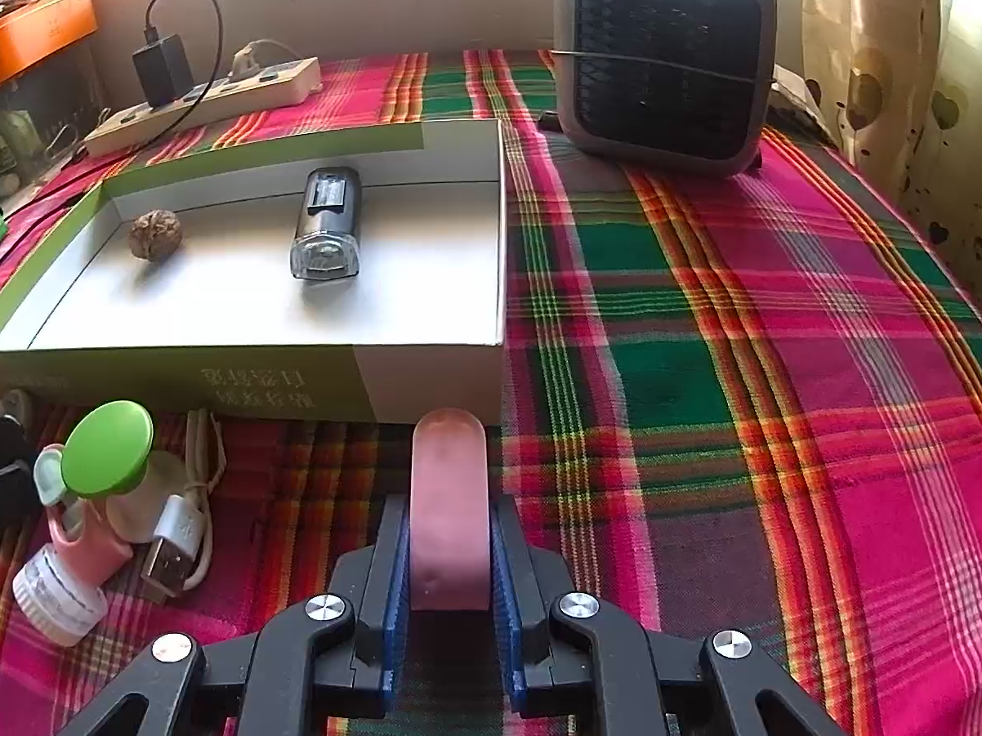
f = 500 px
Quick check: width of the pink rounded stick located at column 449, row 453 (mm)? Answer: 17
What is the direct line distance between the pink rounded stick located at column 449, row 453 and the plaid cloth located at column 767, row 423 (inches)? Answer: 4.2
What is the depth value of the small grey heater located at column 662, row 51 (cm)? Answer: 18.6
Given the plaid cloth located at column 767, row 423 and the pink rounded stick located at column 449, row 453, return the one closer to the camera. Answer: pink rounded stick
